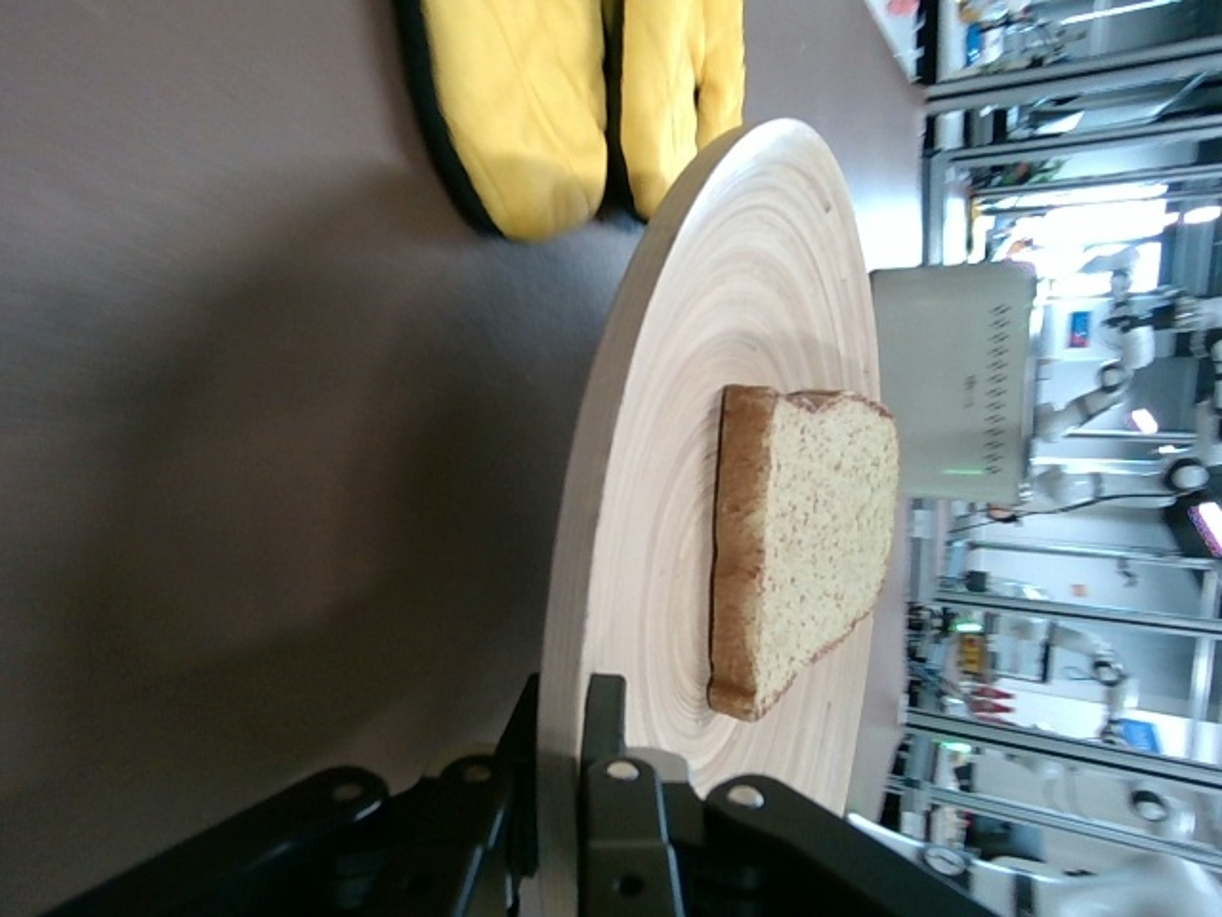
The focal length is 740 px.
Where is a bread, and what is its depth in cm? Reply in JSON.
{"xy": [808, 459], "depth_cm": 26.4}
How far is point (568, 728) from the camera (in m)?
0.126
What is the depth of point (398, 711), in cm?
21.2
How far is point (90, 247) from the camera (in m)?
0.135
